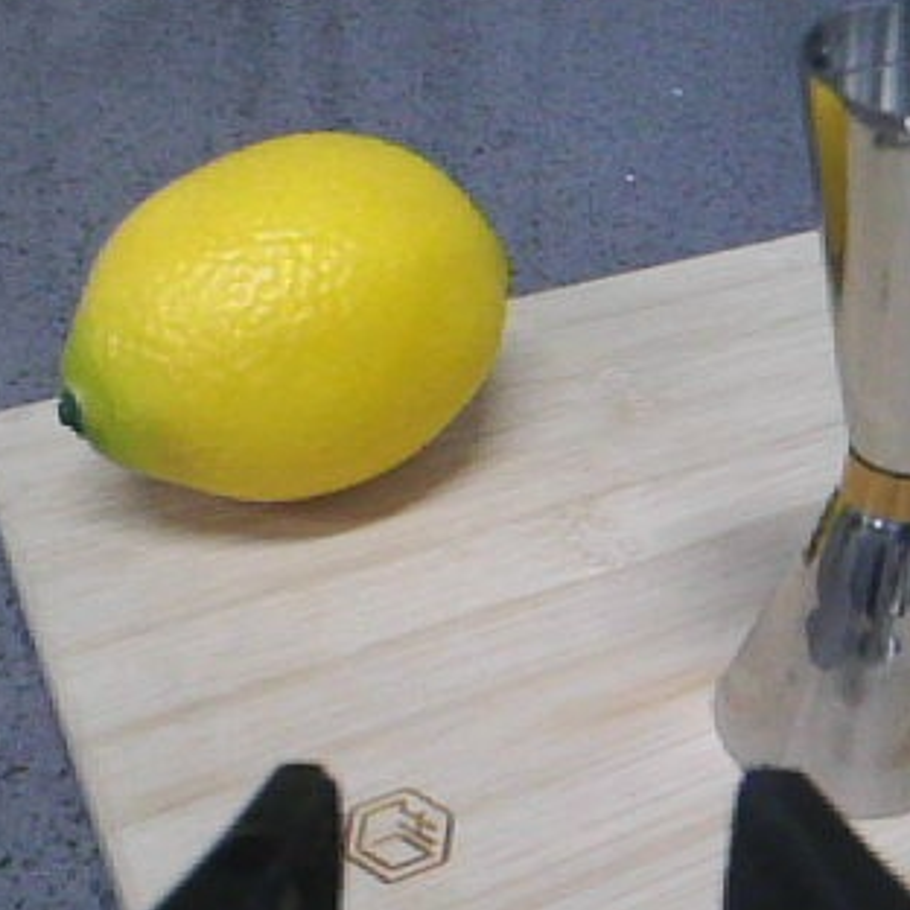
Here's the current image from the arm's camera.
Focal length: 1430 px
Q: Compared with the spot now at the image centre, does the lemon slip out of the picture earlier or later when the camera turns left?
A: later
Q: Hit the lemon sideways toward the nearest side edge of the frame. Which way is that, right or left?
A: left
